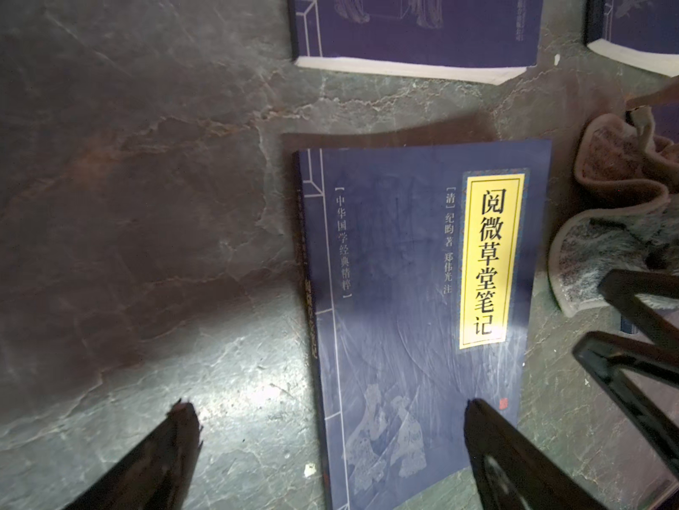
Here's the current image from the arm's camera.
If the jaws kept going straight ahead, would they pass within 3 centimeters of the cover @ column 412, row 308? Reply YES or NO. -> NO.
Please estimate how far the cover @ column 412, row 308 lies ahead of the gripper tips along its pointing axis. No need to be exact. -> Around 0.07 meters.
